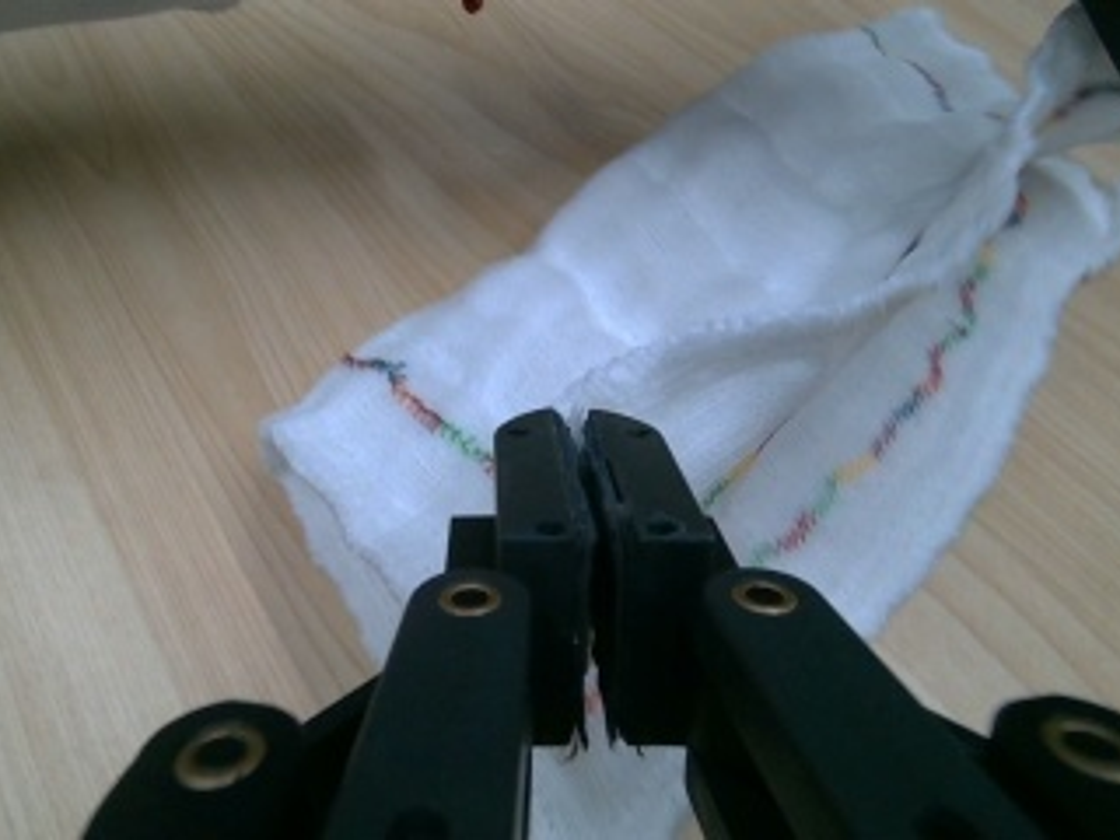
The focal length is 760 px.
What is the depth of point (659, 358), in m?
0.166
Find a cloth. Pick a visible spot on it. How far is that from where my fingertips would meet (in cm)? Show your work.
Where the fingertips would meet: pixel (569, 464), depth ≈ 11.2 cm
Cloth: pixel (792, 288), depth ≈ 21.5 cm
Forward = object depth - fingertip depth = 21.5 - 11.2 = 10.3 cm
Right of the fingertips ≈ 7.1 cm
Down from the fingertips ≈ -4.4 cm
Straight-line distance = √(forward² + right² + down²) = √(10.3² + 7.1² + (-4.4)²) = 13.3 cm
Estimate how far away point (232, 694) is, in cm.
15.6
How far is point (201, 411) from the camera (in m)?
0.190
